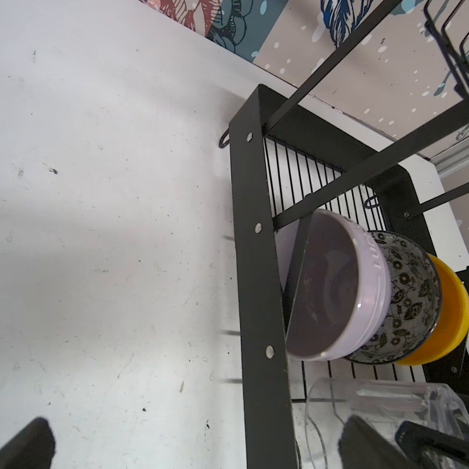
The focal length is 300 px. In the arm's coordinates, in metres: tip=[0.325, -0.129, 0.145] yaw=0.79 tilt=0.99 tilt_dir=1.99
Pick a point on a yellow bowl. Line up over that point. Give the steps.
Yellow bowl: pixel (451, 327)
Where the gripper would land: (95, 419)
Error right in the picture ≈ 0.277 m
Error up in the picture ≈ 0.064 m
Picture right, in the arm's axes = (cos(yaw), sin(yaw)) = (cos(0.79), sin(0.79)) = (0.704, 0.710)
Picture up, in the arm's axes = (-sin(yaw), cos(yaw)) = (-0.710, 0.704)
Move = error right × picture right + error up × picture up = 0.277 × (0.704, 0.710) + 0.064 × (-0.710, 0.704) = (0.150, 0.242) m
New position = tip + move = (0.325, -0.129) + (0.150, 0.242) = (0.475, 0.113) m
Length of the move = √(0.150² + 0.242²) = 0.285 m
Lined up to begin with (within 0.02 m)? 0.285 ≥ 0.02, so no
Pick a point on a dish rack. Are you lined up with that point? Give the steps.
Dish rack: pixel (331, 164)
Where the gripper would land: (95, 419)
Error right in the picture ≈ 0.277 m
Error up in the picture ≈ 0.291 m
Picture right, in the arm's axes = (cos(yaw), sin(yaw)) = (cos(0.79), sin(0.79)) = (0.704, 0.710)
Picture up, in the arm's axes = (-sin(yaw), cos(yaw)) = (-0.710, 0.704)
Move = error right × picture right + error up × picture up = 0.277 × (0.704, 0.710) + 0.291 × (-0.710, 0.704) = (-0.012, 0.402) m
New position = tip + move = (0.325, -0.129) + (-0.012, 0.402) = (0.313, 0.273) m
Length of the move = √((-0.012)² + 0.402²) = 0.402 m
Lined up (within 0.02 m)? 0.402 ≥ 0.02, so no
